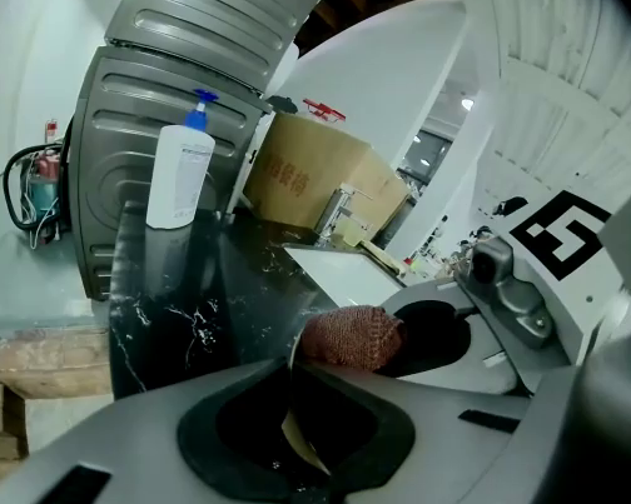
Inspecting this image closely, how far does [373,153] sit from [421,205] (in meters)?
1.426

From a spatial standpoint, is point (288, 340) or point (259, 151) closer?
point (288, 340)

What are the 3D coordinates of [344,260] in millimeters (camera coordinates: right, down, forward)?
(85, 25, 551)

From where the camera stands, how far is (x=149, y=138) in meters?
0.351

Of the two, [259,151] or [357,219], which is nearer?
[357,219]

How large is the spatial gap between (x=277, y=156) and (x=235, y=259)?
2.273 ft

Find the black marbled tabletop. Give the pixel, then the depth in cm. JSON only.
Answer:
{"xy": [183, 319], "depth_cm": 13.7}

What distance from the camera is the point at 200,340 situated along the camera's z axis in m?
0.131

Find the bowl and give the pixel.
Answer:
(307,445)

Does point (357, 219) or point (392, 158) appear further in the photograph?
point (392, 158)

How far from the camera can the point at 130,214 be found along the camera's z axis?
209 millimetres

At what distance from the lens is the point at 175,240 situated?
0.727ft

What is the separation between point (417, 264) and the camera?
5.164 feet

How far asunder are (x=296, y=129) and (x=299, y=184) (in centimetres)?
25.2

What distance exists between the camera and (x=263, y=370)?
0.080 meters

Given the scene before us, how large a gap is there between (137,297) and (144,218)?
6.60 inches

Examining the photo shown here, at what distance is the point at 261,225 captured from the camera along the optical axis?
1.376 feet

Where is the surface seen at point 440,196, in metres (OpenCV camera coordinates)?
(1.163, -0.522, 1.634)

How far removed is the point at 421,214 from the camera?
1735 millimetres
